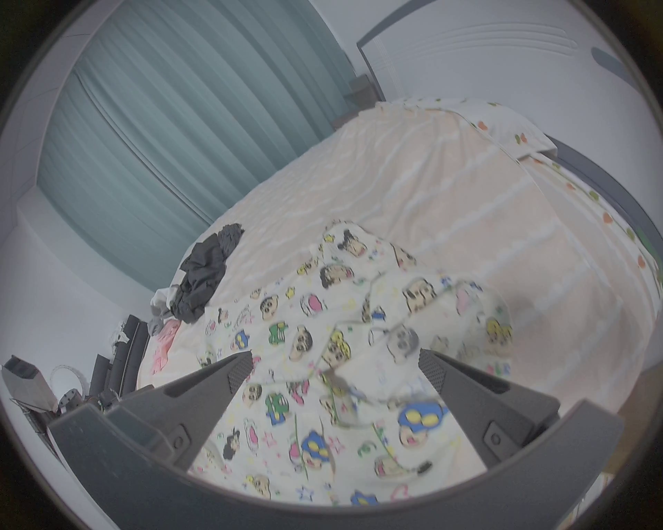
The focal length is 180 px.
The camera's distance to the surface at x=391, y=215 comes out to 11.9 inches.
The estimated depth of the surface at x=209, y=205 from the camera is 54.0 inches.
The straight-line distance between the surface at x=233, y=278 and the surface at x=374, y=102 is 50.7 inches.
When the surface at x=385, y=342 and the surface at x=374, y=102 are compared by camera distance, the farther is the surface at x=374, y=102.
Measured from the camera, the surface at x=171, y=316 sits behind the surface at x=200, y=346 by 6.3 inches.
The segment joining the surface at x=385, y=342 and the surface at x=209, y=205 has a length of 69.7 inches.
